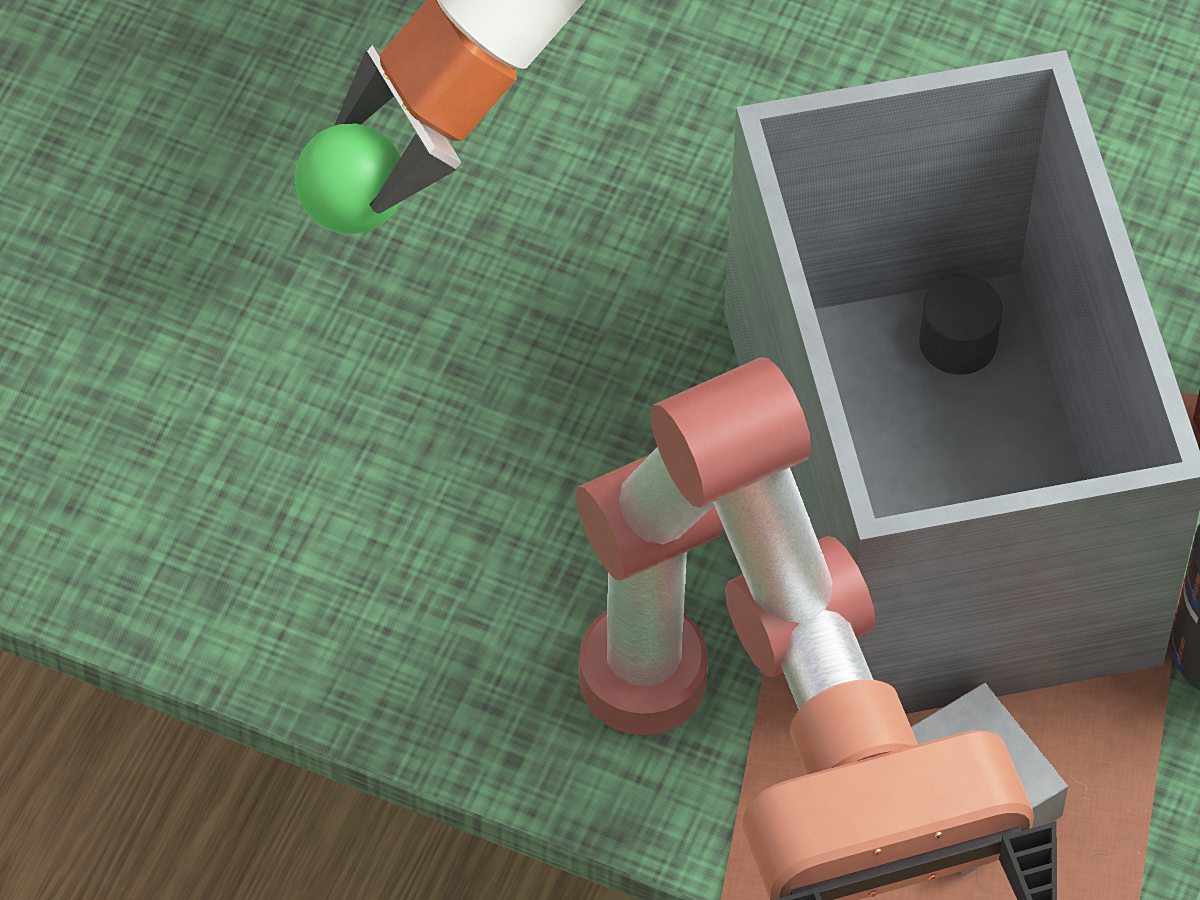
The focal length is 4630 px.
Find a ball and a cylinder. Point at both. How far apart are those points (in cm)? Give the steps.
Ball: at (345, 177), depth ≈ 276.2 cm
Cylinder: at (960, 324), depth ≈ 284.6 cm
Difference in the image plane ≈ 38.3 cm
Depth difference = 284.6 − 276.2 = 8.4 cm
Total distance = √(difference in the image plane² + depth difference²) = √(38.3² + 8.4²) = 39.2 cm
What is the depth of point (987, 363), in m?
2.88
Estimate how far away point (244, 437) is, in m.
2.85
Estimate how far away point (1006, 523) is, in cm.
258.1
